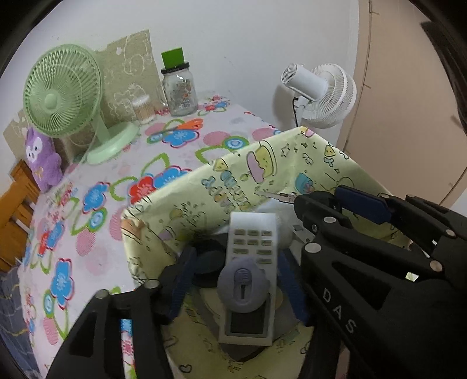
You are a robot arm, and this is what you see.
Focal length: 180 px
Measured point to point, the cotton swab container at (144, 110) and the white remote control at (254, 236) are 45.9 cm apart.
